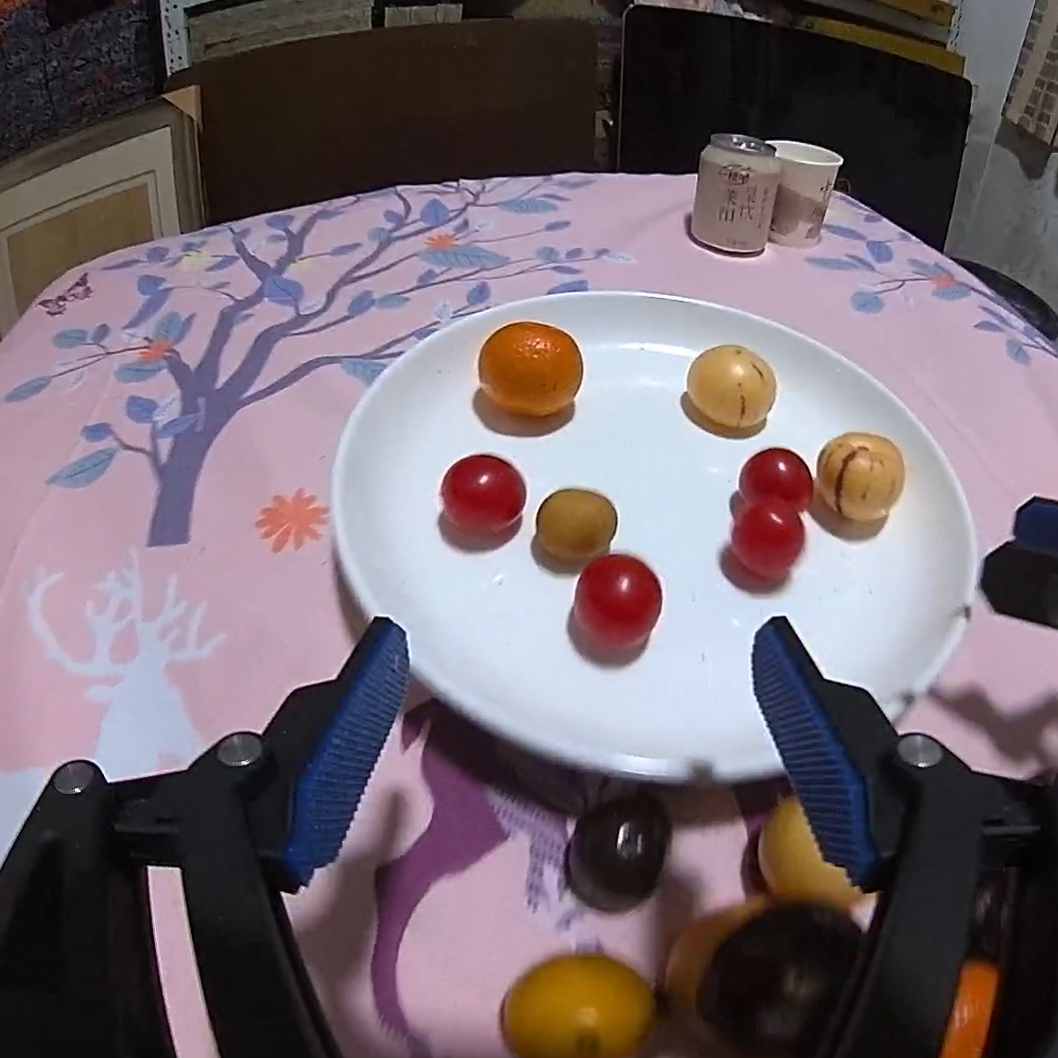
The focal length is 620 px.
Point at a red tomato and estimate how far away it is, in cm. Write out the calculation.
Location: (615, 601)
Edge pixels: (577, 579), (657, 619)
Size in pixels = √((657 - 577)² + (619 - 579)²) = 89 px
Actual size ≈ 2.8 cm
Depth = focal length × actual size / size in pixels = 620 × 2.8 / 89 = 19.5 cm
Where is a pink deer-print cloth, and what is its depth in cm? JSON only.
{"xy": [119, 596], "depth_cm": 20.2}
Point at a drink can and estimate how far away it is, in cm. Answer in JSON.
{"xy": [733, 207], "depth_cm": 43.9}
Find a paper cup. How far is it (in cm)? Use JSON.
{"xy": [803, 192], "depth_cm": 45.2}
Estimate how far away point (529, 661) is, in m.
0.194
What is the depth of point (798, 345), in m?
0.310
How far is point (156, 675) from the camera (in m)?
0.182
